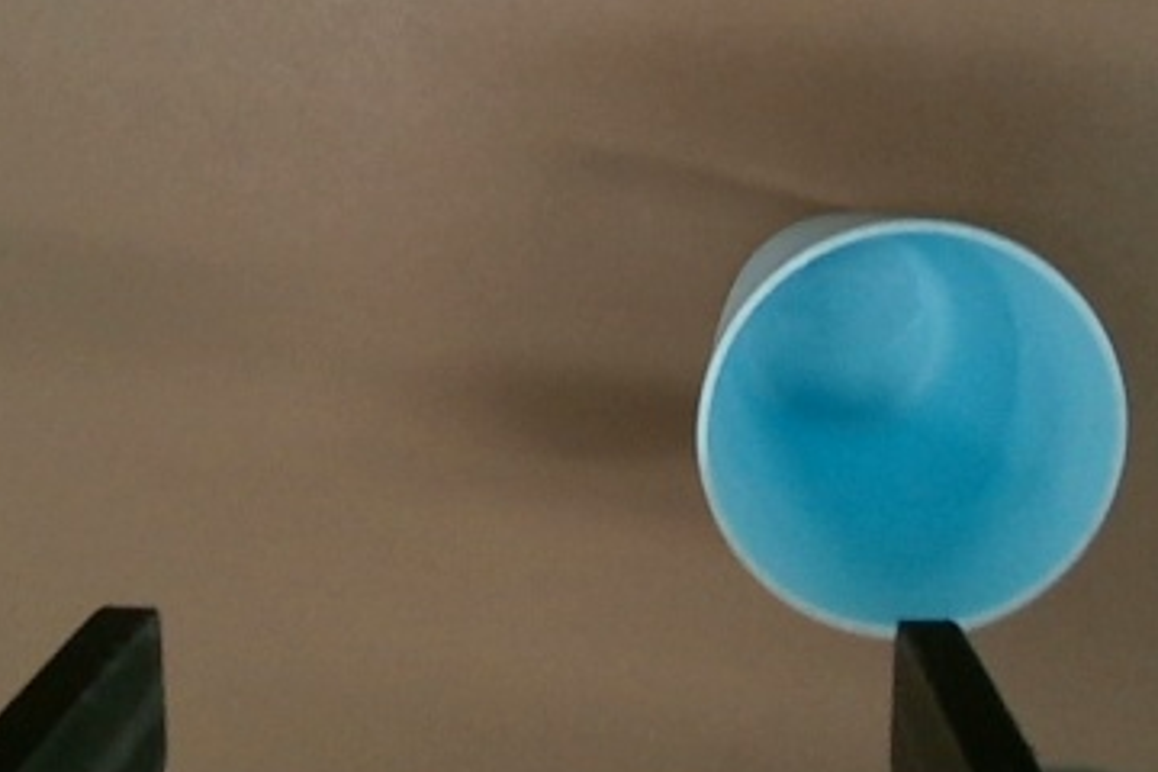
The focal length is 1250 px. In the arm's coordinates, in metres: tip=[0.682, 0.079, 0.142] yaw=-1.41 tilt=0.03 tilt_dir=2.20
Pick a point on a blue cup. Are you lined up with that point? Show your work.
Blue cup: pixel (915, 400)
Where the gripper would land: (584, 392)
Offset right in the picture ≈ 0.081 m
Offset up in the picture ≈ -0.002 m
Picture right, in the arm's axes = (cos(yaw), sin(yaw)) = (cos(-1.41), sin(-1.41)) = (0.160, -0.987)
Picture up, in the arm's axes = (-sin(yaw), cos(yaw)) = (0.987, 0.160)
Move = offset right · picture right + offset up · picture up = 0.081 · (0.160, -0.987) + (-0.002) · (0.987, 0.160) = (0.011, -0.080) m
Target = tip + move = (0.682, 0.079) + (0.011, -0.080) = (0.693, -0.001) m
Length of the move = √(0.011² + (-0.080)²) = 0.081 m
Lined up (within 0.02 m)? 0.081 ≥ 0.02, so no
